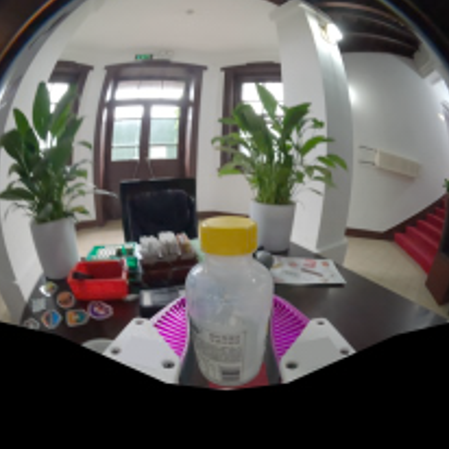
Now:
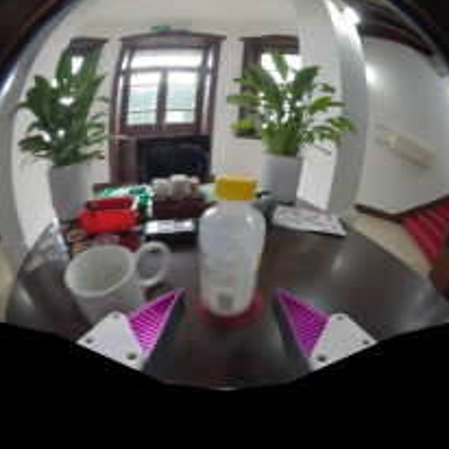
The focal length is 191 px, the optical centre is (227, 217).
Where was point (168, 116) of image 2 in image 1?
[152, 152]
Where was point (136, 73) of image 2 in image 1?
[119, 105]
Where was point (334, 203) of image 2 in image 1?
[324, 239]
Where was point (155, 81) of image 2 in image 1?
[138, 115]
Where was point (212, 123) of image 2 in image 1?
[195, 158]
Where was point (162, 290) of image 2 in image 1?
hidden
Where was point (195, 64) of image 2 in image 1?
[177, 96]
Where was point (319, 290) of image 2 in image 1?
hidden
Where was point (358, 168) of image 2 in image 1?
[346, 197]
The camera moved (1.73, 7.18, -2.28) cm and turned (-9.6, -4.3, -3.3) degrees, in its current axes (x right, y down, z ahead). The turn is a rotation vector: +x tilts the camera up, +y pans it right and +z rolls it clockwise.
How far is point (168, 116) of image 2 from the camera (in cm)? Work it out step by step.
In image 1: (152, 152)
Lens distortion: too large to triangulate
Depth ≈ 297.3 cm
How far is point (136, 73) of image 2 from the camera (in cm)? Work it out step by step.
In image 1: (119, 105)
Lens distortion: too large to triangulate
Depth ≈ 236.7 cm
